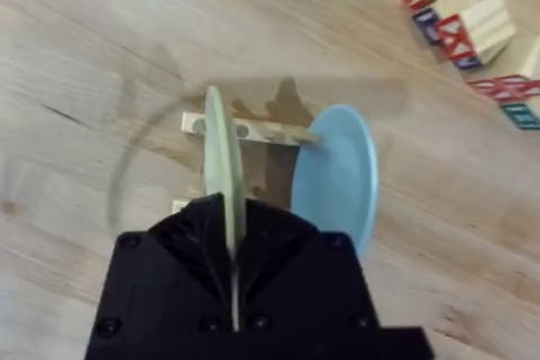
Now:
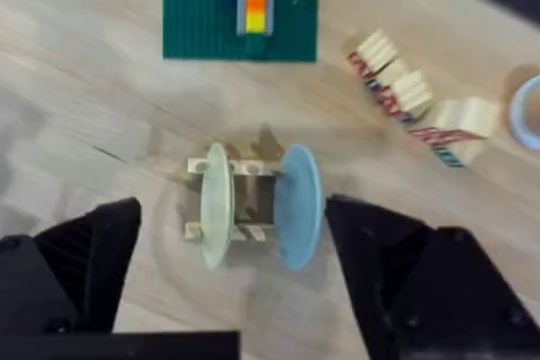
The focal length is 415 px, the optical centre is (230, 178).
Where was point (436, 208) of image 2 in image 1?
[501, 185]
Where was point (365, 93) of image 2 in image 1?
[412, 29]
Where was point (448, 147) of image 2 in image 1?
[527, 104]
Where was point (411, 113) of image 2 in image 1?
[479, 56]
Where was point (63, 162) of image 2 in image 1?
[4, 128]
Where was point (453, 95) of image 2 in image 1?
[530, 32]
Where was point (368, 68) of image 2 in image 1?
out of view
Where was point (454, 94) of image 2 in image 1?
[532, 31]
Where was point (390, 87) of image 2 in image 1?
[455, 19]
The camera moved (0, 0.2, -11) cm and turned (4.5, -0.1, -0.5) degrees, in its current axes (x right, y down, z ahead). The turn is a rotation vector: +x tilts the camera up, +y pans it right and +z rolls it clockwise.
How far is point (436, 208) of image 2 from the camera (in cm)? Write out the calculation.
Match in image 1: (501, 185)
Lens distortion: small
Corrected for the turn = (501, 185) rotated by (-4.5, 0.1, 0.5) degrees = (503, 220)
Disparity in x = 503 - 436 = 67 px
Pixels from centre = 503 - 230 = 273 px
Depth = (focal length · move right - pixels from centre · move ahead) / disparity = (415 · 0 - 273 · (-11)) / 67 = (0 - (-3003)) / 67 = 3003 / 67 = 44.8 cm
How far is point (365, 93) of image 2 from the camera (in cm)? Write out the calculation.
Match in image 1: (412, 29)
Lens distortion: small
Corrected for the turn = (412, 29) rotated by (-4.5, 0.1, 0.5) degrees = (410, 66)
Disparity in x = 410 - 365 = 45 px
Pixels from centre = 410 - 230 = 180 px
Depth = (focal length · move right - pixels from centre · move ahead) / disparity = (415 · 0 - 180 · (-11)) / 45 = (0 - (-1980)) / 45 = 1980 / 45 = 44.0 cm
